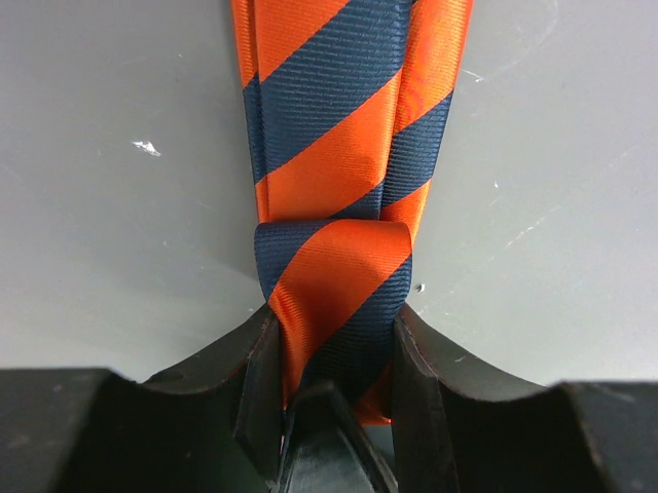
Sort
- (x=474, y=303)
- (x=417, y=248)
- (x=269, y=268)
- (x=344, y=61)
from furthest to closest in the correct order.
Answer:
(x=474, y=303), (x=417, y=248), (x=269, y=268), (x=344, y=61)

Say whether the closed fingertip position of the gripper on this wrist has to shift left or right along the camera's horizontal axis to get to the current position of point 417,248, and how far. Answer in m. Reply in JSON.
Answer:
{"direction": "right", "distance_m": 0.028}

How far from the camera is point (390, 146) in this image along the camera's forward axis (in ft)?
0.349

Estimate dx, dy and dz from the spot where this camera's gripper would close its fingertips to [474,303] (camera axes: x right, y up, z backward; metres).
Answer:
(0.056, -0.004, -0.013)

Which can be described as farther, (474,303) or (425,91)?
(474,303)

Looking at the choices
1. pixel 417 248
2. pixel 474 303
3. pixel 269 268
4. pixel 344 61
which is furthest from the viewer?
pixel 474 303

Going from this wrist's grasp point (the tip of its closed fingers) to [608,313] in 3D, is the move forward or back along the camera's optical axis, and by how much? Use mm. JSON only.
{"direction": "forward", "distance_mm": 29}

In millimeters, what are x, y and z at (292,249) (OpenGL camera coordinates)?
(-11, 0, -108)

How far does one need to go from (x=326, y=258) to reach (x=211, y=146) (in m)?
0.044

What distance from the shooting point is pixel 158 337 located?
0.154m

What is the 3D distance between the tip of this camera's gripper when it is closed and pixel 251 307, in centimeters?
3.2

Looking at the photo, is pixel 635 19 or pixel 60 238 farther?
pixel 60 238

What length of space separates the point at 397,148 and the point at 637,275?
12.9cm

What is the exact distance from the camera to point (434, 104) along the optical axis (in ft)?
0.335

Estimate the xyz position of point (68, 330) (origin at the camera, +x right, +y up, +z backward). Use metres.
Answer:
(-0.098, -0.030, -0.146)

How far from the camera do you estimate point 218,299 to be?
14.5 cm

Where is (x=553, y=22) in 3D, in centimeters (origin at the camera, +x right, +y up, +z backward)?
(5.5, 5.6, -9.9)

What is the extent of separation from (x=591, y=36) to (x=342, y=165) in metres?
0.072

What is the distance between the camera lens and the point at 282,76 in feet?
0.301

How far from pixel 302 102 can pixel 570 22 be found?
2.76 inches

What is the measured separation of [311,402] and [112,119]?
0.092 m

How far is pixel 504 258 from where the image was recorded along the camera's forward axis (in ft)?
0.489

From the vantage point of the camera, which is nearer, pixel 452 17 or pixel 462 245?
pixel 452 17

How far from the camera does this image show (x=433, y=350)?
0.088 meters

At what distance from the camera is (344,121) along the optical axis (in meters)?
0.098

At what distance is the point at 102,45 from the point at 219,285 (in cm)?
7.9

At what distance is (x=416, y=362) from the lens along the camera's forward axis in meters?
0.082
